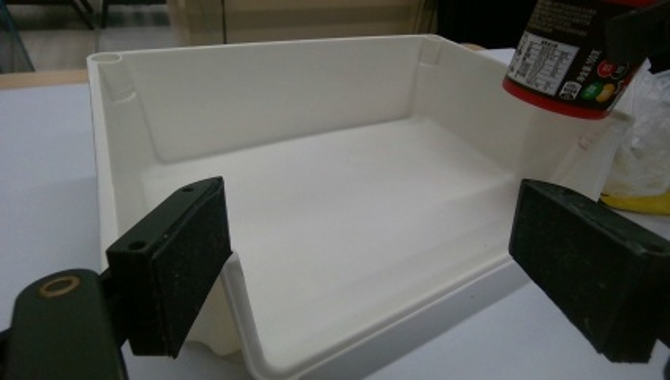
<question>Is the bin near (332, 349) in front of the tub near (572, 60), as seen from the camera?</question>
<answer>yes</answer>
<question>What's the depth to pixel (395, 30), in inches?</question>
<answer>70.0in</answer>
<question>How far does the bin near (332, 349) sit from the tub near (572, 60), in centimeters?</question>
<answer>19.4cm</answer>
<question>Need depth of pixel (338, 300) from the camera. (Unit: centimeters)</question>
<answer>18.8cm</answer>
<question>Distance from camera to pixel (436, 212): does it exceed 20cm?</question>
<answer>yes</answer>
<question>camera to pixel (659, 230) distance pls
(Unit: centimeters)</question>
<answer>25.6cm</answer>
